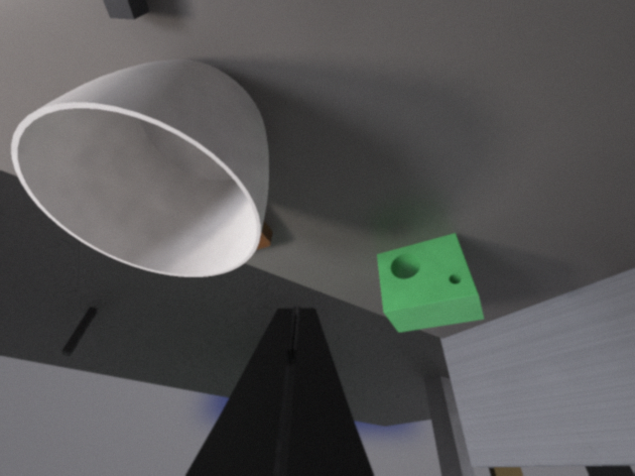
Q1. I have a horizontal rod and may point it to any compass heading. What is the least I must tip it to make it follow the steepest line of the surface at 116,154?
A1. 80 degrees

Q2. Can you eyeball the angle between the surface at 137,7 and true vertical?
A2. 0 degrees

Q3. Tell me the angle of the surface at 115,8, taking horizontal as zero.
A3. 0 degrees

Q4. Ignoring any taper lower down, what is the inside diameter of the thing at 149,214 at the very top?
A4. 128 millimeters

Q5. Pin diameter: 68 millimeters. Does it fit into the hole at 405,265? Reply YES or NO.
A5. NO

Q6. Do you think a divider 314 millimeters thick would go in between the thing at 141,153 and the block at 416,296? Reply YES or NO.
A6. NO

